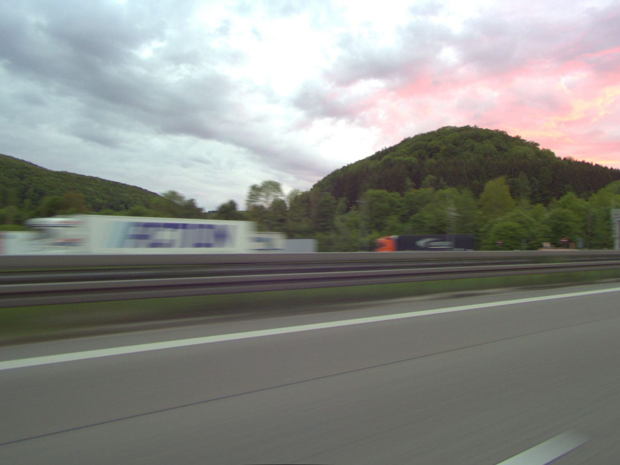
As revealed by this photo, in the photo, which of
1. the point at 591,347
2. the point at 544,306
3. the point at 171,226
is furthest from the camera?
the point at 171,226

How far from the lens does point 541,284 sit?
1346 cm

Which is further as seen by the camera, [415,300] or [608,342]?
[415,300]

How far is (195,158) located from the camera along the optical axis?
31.6 metres

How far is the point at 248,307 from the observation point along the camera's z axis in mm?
7721

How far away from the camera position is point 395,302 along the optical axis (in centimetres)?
894

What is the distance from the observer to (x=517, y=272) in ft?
40.0

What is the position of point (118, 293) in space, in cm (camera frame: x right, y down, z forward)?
(-309, 94, 599)

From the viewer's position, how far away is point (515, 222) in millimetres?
81775

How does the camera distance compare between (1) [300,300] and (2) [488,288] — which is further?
(2) [488,288]

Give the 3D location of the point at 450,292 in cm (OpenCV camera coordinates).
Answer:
(395, 162, 1095)

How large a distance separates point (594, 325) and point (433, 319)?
277 centimetres

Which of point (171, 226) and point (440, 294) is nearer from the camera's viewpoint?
point (440, 294)

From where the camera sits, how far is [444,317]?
23.7 ft

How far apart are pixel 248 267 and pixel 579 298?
28.1 ft

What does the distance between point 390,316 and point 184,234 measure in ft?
86.9

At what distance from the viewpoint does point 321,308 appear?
7.84m

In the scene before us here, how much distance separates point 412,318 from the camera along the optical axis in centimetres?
715

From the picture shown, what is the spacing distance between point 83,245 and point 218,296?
23463mm

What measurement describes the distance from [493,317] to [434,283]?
4291 mm

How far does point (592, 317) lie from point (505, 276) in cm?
630

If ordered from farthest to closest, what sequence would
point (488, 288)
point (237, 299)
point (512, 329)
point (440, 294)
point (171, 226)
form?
1. point (171, 226)
2. point (488, 288)
3. point (440, 294)
4. point (237, 299)
5. point (512, 329)

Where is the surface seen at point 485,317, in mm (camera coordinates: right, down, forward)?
(3276, 1538, 7316)
